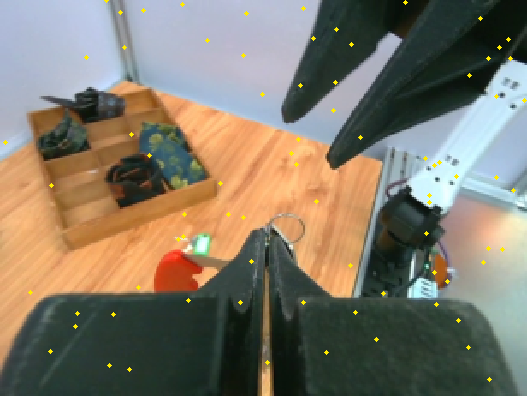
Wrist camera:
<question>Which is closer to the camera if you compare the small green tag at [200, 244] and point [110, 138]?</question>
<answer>The small green tag at [200, 244] is closer to the camera.</answer>
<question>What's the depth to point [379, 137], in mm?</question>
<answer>Looks like 145 millimetres.</answer>
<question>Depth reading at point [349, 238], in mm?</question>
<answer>Depth: 583 millimetres.</answer>
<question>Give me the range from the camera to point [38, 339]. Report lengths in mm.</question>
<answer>Maybe 32 millimetres.</answer>
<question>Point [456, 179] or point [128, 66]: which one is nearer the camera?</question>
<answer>Point [456, 179].</answer>
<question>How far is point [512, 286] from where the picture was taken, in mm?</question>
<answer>Looks like 548 millimetres.</answer>
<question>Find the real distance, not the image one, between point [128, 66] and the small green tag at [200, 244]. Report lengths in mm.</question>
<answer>622 millimetres or so.</answer>
